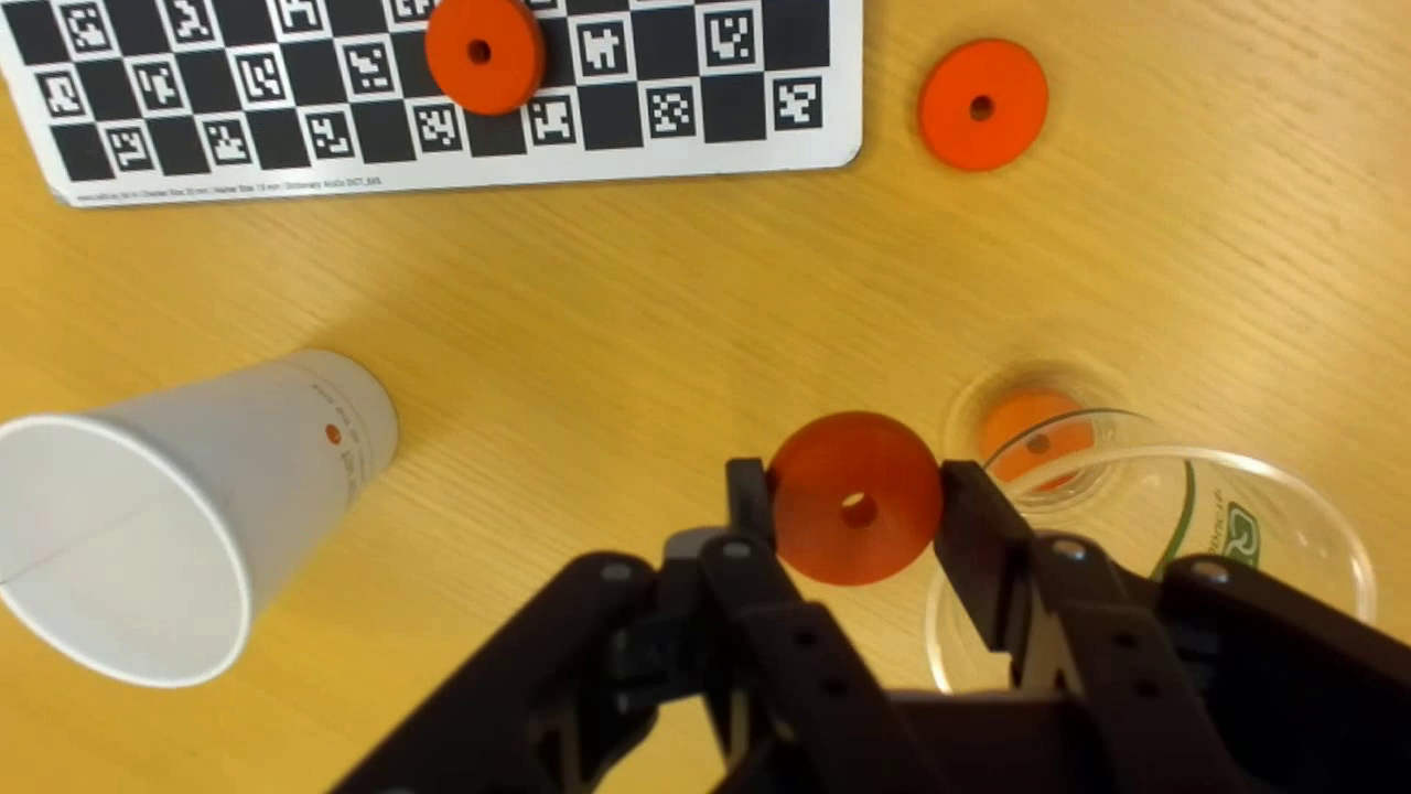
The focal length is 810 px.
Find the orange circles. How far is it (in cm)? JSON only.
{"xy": [1008, 415], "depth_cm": 27.6}
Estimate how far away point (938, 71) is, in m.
0.240
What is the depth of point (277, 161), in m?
0.287
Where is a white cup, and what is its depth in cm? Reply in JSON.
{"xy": [288, 441], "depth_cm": 26.0}
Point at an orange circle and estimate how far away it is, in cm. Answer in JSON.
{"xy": [854, 551], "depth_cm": 16.0}
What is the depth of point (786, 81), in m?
0.249
